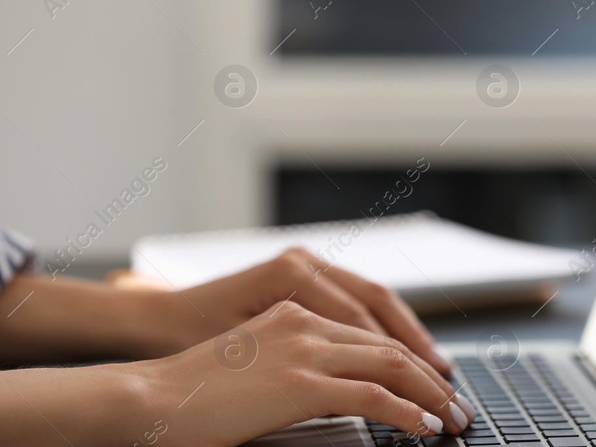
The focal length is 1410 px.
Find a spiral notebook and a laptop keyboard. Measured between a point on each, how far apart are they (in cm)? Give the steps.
Spiral notebook: at (374, 255), depth ≈ 92.5 cm
Laptop keyboard: at (509, 415), depth ≈ 61.0 cm
Offset in the image plane ≈ 8.3 cm
Depth offset = 92.5 − 61.0 = 31.5 cm
Distance = √(offset in the image plane² + depth offset²) = √(8.3² + 31.5²) = 32.6 cm
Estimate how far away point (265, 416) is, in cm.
56.5
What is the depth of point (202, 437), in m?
0.564
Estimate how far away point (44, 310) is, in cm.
75.4
